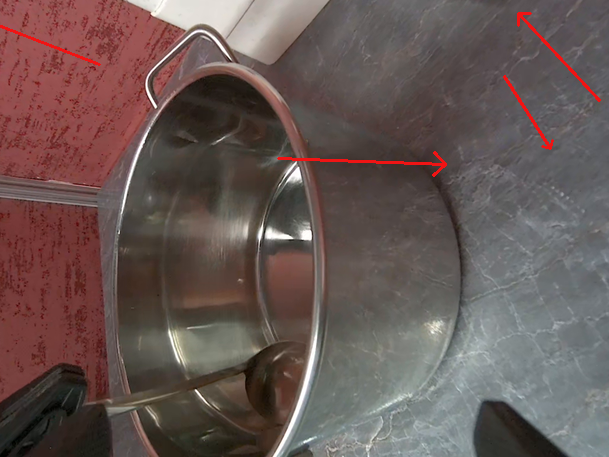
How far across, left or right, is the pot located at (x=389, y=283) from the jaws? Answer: From here, 6 centimetres right.
